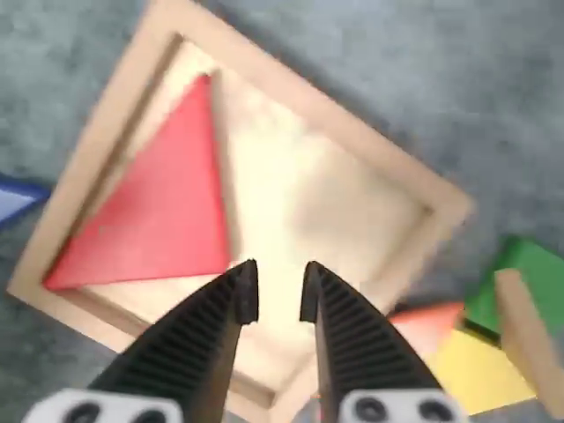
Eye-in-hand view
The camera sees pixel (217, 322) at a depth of 10.0 cm.
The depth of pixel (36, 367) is 17.4 cm.
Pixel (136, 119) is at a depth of 13.7 cm.
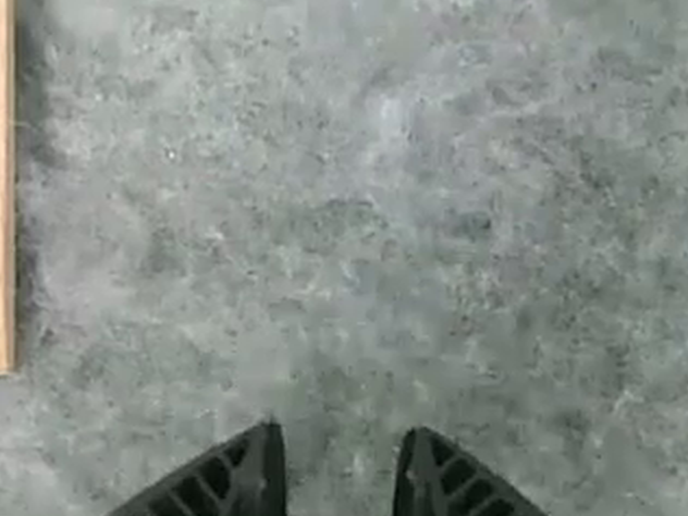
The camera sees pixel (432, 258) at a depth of 15.5 cm.
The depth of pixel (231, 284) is 14.9 cm.
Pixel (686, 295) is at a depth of 16.3 cm.
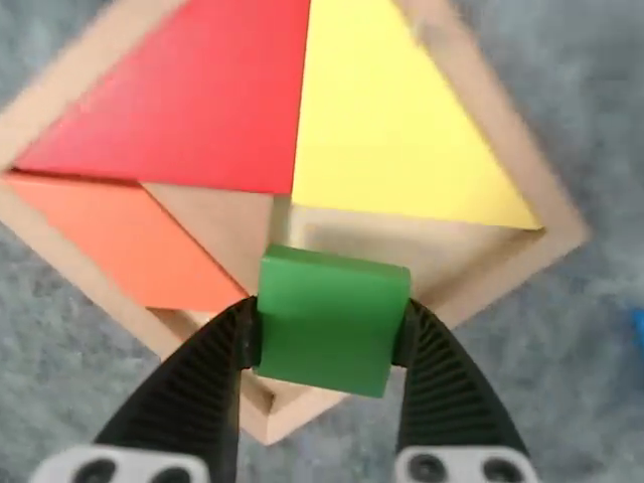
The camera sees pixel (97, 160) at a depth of 11.7 cm.
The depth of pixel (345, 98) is 11.3 cm.
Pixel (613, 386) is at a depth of 16.4 cm.
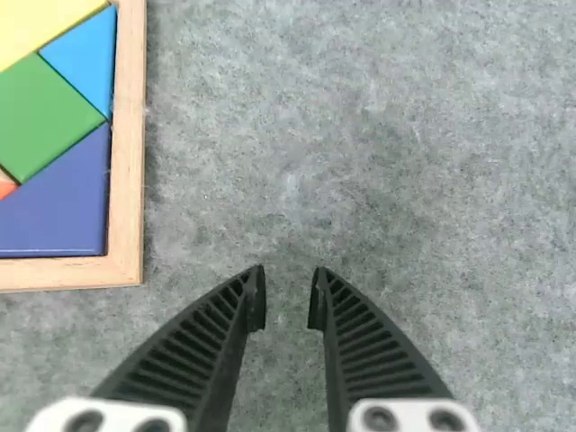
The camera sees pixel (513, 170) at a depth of 19.3 cm.
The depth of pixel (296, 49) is 18.4 cm.
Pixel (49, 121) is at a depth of 14.4 cm.
